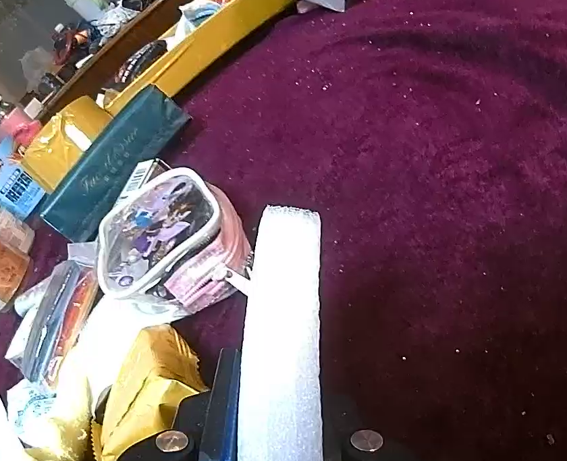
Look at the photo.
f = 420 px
- How far from the camera would you say pixel x=342, y=272 is (inches)? Just the number.
= 6.3
- Need depth of pixel x=39, y=116 from the camera. (in inches) Just the number.
= 47.8
- Estimate how far from the lens pixel x=392, y=397 is. (in inches) Just the number.
= 4.6
- Can you tell me whether pixel x=48, y=100 or pixel x=515, y=36 is closer to the camera?
= pixel x=515, y=36
- depth of pixel x=345, y=235
(in inches) Just the number.
= 6.8
- Find the distance between pixel x=418, y=289 and the camera. (in inches) Just the number.
= 5.4
- Could you work out the distance between pixel x=392, y=397 and pixel x=418, y=289 (inches)? Just the number.
= 1.5
